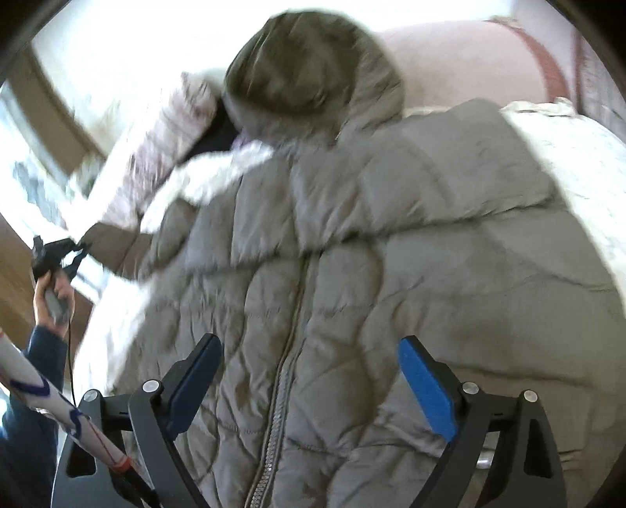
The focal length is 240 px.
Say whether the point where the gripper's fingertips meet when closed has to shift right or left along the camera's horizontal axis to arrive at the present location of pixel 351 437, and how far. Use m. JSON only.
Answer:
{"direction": "right", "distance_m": 0.023}

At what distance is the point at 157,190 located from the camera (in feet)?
1.97

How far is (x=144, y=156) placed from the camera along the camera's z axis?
0.50 m

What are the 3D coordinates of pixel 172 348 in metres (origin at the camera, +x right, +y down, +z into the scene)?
(-0.146, 0.084, 0.217)

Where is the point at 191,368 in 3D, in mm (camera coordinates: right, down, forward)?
(-45, 38, 78)

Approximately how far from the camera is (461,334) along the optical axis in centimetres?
11.9

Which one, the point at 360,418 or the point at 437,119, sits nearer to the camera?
the point at 360,418

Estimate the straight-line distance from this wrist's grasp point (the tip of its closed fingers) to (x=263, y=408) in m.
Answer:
0.07

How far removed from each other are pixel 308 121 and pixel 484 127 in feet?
0.96

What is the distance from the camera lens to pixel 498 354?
3.92 inches

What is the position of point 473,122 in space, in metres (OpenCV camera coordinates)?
(0.184, -0.166, 0.184)

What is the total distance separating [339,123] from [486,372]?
0.42 metres

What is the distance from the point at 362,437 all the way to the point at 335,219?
17.1 centimetres

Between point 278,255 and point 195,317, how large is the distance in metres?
0.11

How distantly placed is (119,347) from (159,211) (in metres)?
0.42

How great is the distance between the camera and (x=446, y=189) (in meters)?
0.17

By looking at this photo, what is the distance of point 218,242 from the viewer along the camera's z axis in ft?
0.80

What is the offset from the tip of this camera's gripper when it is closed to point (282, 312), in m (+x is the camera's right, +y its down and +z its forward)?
(-0.023, -0.002, 0.063)

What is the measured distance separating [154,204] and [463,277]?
0.73 m

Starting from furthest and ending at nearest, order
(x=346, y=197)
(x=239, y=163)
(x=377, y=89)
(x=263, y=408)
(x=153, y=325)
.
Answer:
1. (x=239, y=163)
2. (x=377, y=89)
3. (x=153, y=325)
4. (x=346, y=197)
5. (x=263, y=408)

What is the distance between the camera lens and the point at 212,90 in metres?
0.62

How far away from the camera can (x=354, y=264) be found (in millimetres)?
190

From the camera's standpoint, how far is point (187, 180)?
584 millimetres

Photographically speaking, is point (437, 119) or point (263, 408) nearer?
point (263, 408)

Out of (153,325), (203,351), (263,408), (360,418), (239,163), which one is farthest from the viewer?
(239,163)

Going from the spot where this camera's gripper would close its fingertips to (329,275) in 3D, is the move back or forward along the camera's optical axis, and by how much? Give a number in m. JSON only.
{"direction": "forward", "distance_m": 0.067}

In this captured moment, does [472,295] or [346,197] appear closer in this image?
[472,295]
